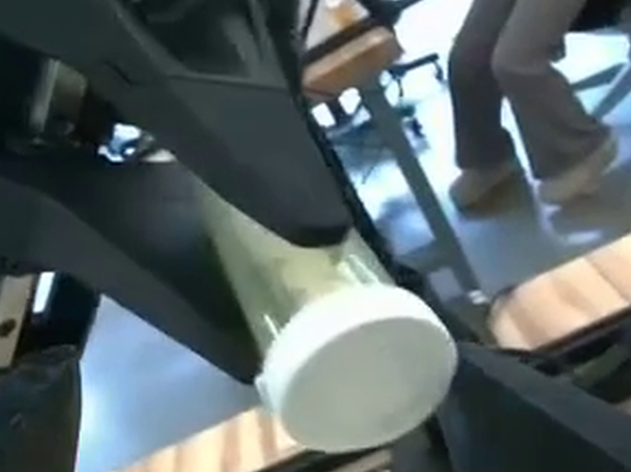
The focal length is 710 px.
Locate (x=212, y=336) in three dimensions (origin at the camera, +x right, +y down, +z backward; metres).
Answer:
(-0.018, 0.017, -0.122)

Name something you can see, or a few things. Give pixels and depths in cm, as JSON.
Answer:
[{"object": "white cap", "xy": [363, 374], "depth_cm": 10.0}]

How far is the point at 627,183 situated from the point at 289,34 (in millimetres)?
2200

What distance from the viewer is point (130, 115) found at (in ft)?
0.390

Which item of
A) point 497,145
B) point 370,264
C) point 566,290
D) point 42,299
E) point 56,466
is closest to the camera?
point 56,466

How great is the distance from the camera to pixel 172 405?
2.302m

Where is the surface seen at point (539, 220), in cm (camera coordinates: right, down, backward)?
(63.4, -4.3, -220.8)

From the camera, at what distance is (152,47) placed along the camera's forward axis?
0.385ft

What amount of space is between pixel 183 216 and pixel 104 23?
0.138ft

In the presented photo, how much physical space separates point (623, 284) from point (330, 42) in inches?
47.39

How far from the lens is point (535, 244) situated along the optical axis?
6.985 feet

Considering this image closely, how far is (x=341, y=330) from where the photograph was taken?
0.096 m

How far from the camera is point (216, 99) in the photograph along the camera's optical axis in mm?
116

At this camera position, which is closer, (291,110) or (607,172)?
(291,110)

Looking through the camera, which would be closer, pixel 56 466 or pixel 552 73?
pixel 56 466

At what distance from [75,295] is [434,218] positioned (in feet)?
5.862

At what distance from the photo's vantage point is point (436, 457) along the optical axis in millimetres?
605

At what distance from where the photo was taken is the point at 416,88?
3.183 meters
